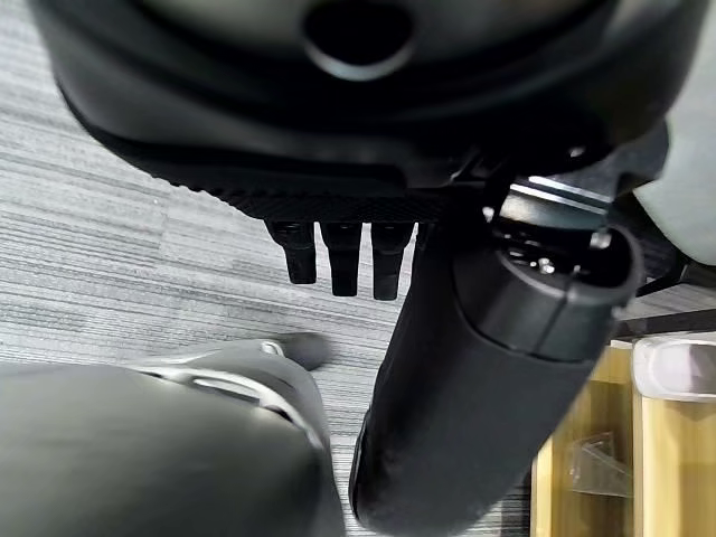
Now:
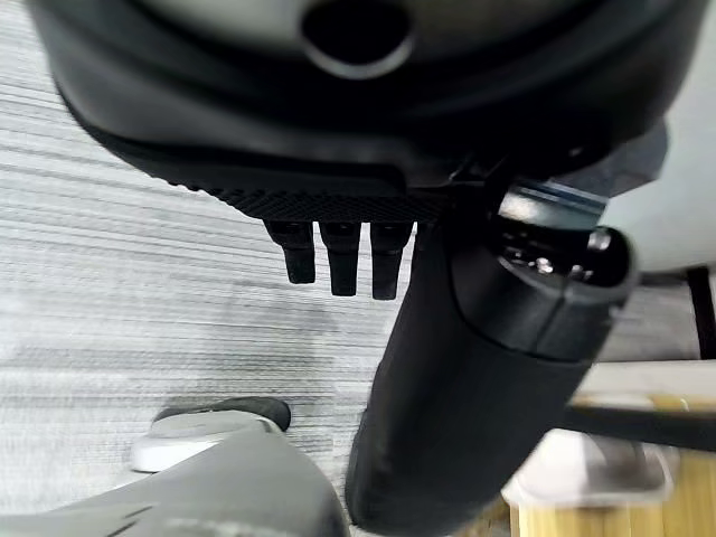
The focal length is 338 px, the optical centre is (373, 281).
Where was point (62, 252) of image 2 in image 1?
hidden
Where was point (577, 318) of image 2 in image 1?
on the gripper
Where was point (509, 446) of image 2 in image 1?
on the gripper
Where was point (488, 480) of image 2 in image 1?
on the gripper
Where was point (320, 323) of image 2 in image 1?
hidden
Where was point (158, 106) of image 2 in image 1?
on the gripper
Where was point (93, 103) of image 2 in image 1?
on the gripper
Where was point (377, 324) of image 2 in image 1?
hidden
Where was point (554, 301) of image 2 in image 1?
on the gripper
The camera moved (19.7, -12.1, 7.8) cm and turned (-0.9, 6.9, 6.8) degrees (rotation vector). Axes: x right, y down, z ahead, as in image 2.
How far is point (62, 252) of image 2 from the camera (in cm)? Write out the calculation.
Same point in image 1: hidden, so can't triangulate
Depth by eye ≈ 49.5 cm
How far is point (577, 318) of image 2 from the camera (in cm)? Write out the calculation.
Same point in image 1: it moves with the camera, so can't triangulate
Depth by eye ≈ 5.6 cm
